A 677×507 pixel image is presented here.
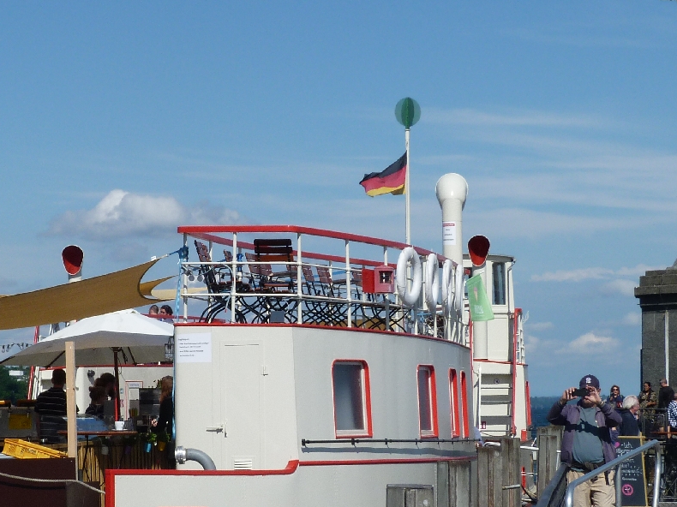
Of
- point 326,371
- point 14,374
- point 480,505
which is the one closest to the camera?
point 480,505

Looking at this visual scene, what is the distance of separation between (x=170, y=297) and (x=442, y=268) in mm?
3782

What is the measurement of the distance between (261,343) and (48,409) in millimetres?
3109

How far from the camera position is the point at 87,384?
826 inches

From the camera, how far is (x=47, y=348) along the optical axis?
57.1ft

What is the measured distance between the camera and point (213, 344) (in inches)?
546

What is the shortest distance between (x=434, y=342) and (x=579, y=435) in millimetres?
2619

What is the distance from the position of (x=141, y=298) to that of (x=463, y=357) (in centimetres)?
589

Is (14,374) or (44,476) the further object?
(14,374)

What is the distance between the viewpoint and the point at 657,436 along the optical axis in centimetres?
2502

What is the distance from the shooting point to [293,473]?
13262 mm

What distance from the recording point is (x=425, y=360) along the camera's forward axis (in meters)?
16.4

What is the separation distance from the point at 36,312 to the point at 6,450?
151cm

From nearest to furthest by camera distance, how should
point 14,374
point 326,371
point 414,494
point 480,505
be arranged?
1. point 414,494
2. point 480,505
3. point 326,371
4. point 14,374

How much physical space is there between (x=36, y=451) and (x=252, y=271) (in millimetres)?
3146

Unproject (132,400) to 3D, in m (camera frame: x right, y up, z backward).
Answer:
(-3.08, -2.20, -21.07)

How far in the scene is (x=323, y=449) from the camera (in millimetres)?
14010

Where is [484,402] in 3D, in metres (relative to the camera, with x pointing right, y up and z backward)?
(2.87, -2.96, -28.31)

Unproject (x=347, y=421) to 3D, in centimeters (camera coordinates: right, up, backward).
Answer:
(9, -173, -1463)

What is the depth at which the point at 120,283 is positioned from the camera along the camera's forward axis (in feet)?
45.4

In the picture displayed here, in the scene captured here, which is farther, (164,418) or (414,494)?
(164,418)

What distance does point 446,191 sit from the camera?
71.9ft
